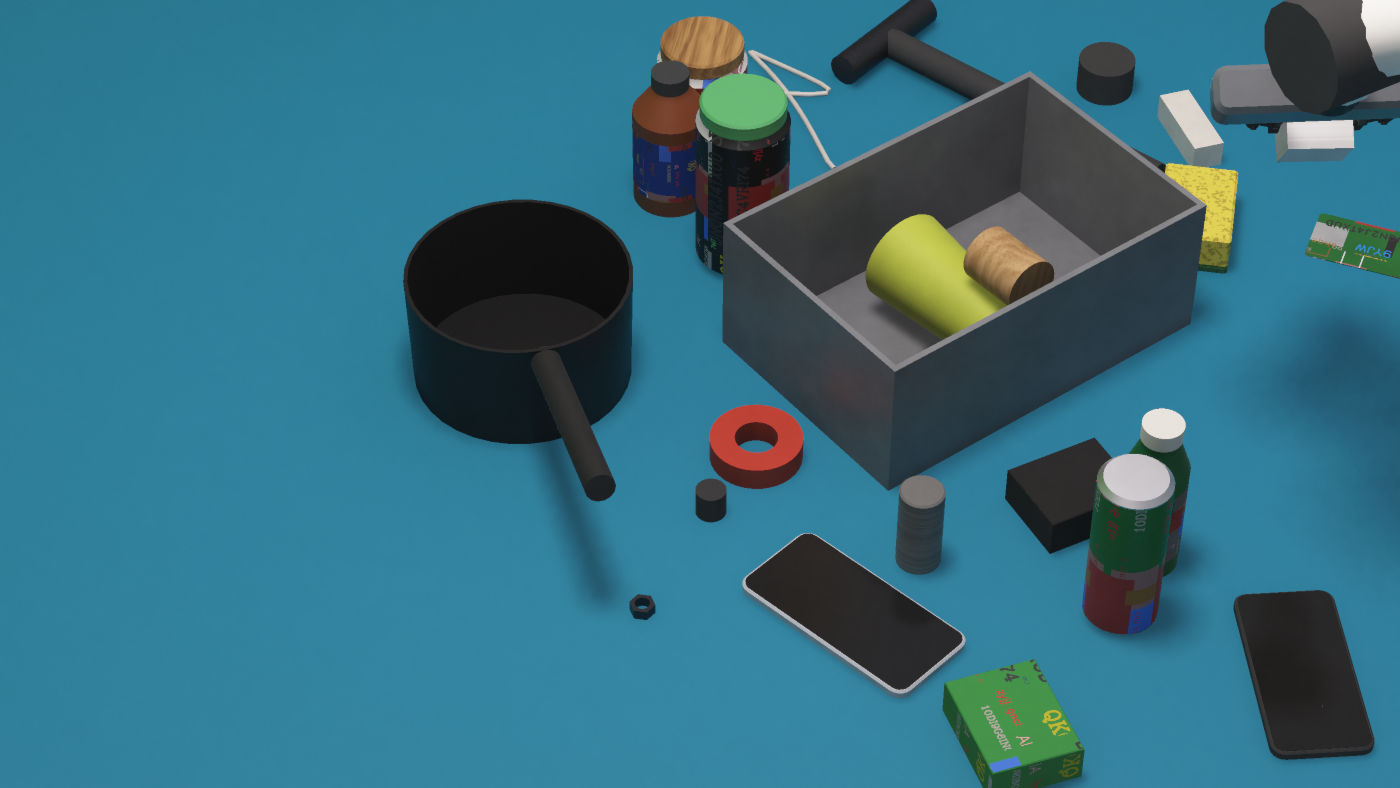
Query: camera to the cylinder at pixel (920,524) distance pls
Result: About 2.36 metres
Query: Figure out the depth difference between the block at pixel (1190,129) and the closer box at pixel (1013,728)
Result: About 0.47 metres
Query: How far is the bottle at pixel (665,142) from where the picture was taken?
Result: About 2.62 metres
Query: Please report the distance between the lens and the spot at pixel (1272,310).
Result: About 2.59 metres
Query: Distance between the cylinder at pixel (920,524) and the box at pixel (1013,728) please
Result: About 0.18 metres
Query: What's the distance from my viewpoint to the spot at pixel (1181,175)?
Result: About 2.66 metres
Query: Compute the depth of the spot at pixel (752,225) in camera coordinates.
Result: About 2.50 metres
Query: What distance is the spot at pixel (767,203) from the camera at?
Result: About 2.50 metres
